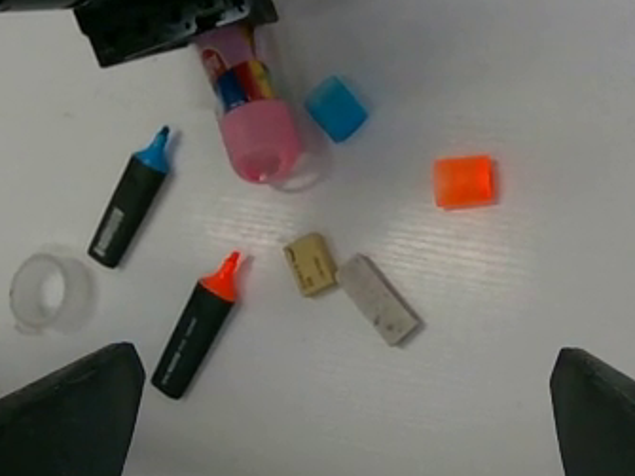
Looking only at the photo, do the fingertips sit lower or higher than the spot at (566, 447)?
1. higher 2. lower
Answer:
1
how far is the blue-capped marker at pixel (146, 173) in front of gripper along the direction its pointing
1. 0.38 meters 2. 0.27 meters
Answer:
2
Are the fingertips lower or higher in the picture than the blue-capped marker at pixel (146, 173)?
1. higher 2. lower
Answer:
2
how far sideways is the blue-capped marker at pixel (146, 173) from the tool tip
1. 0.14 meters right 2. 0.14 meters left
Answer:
2
